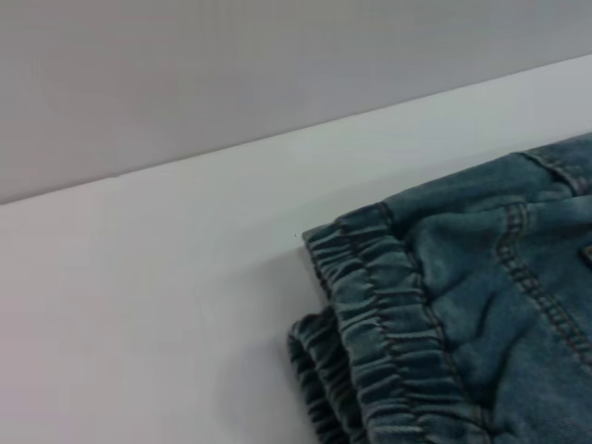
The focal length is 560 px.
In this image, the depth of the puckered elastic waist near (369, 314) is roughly 22.3 cm.
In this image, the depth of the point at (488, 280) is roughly 23.9 cm.
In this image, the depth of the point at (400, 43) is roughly 33.8 cm.
